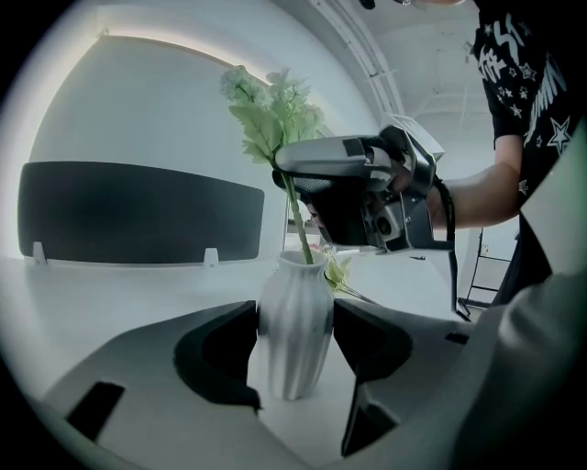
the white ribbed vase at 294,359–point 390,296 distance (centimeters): 32.5
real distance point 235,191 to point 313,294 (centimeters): 39.3
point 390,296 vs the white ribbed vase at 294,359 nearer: white ribbed vase at 294,359
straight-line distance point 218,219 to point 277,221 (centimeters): 38.8
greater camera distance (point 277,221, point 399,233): point 277,221
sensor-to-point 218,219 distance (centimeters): 36.1
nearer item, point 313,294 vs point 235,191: point 313,294
